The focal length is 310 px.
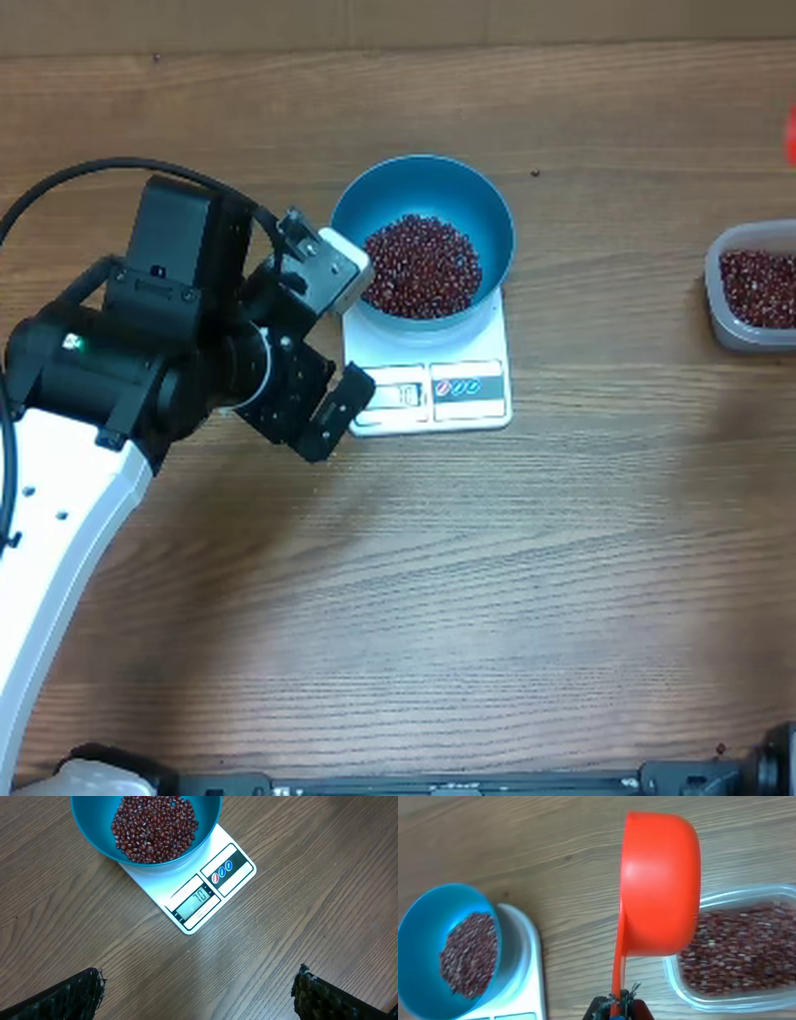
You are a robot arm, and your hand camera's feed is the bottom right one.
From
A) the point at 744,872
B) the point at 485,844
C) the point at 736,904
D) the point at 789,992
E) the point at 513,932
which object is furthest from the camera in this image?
the point at 485,844

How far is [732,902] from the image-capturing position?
322 millimetres

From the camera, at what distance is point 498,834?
53.3 cm

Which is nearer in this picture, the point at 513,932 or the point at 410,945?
the point at 513,932

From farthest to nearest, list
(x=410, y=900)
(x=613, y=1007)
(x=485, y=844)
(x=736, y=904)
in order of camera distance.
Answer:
(x=410, y=900)
(x=485, y=844)
(x=736, y=904)
(x=613, y=1007)

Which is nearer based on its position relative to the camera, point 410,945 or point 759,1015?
point 759,1015

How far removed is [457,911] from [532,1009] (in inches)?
6.81

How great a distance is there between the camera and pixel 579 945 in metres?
0.443

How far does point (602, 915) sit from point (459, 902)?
0.196 meters

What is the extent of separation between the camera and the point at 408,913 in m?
0.427

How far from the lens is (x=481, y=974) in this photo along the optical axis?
0.433m

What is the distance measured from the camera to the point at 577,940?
17.53 inches

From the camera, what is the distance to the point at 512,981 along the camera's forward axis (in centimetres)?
42.6

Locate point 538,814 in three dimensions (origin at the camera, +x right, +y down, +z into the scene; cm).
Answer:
(-9.4, -15.1, 51.0)

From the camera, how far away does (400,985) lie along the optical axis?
41.6cm

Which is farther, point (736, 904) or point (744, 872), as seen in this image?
point (744, 872)

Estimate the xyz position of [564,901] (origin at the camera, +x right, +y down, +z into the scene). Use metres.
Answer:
(-0.046, -0.010, 0.464)

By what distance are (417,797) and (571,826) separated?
30.4cm

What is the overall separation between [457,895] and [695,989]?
1.063 feet

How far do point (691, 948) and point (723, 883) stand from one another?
10.2 centimetres

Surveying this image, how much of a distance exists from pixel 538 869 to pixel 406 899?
26.5 cm

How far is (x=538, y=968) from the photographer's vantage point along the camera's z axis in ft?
1.434

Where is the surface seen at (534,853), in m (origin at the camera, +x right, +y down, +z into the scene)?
(-0.097, -0.085, 0.499)
